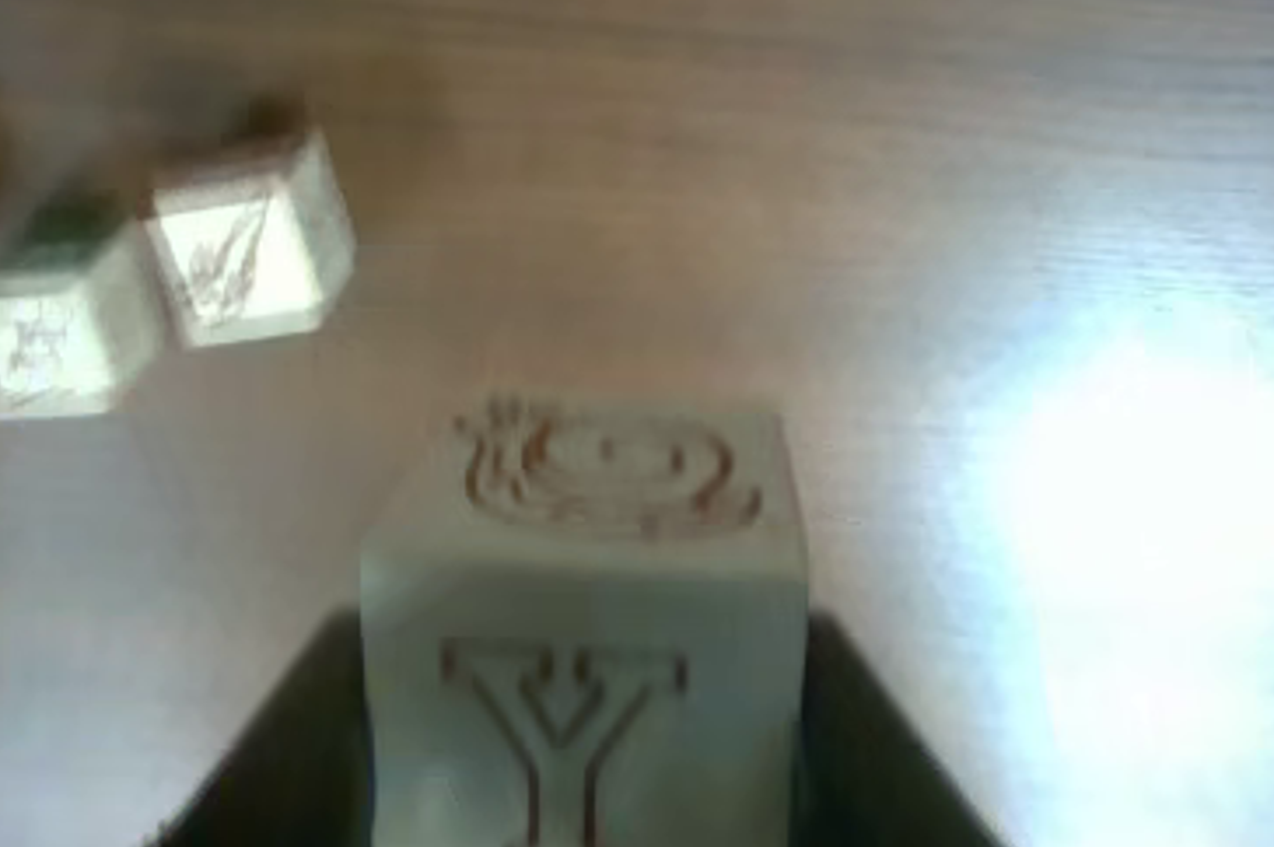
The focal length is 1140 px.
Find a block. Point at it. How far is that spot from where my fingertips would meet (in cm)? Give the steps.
Where the fingertips would meet: at (572, 672), depth ≈ 9.5 cm
Block: at (579, 561), depth ≈ 7.5 cm
Ahead = object depth − fingertip depth = 7.5 − 9.5 = -2.0 cm
Right of the fingertips ≈ 0.1 cm
Down from the fingertips ≈ -1.5 cm
Total distance = √(ahead² + right² + down²) = √((-2.0)² + 0.1² + (-1.5)²) = 2.5 cm
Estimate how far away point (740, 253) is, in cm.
25.8
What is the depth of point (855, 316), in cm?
26.3
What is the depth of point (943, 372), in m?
0.27
